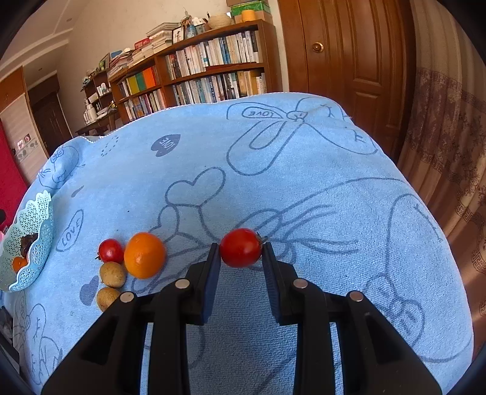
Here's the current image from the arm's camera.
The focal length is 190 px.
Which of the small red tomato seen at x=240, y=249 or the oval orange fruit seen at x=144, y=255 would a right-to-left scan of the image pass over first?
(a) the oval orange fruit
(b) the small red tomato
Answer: (b)
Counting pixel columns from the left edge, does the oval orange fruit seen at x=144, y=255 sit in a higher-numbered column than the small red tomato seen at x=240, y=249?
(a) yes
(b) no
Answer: (b)
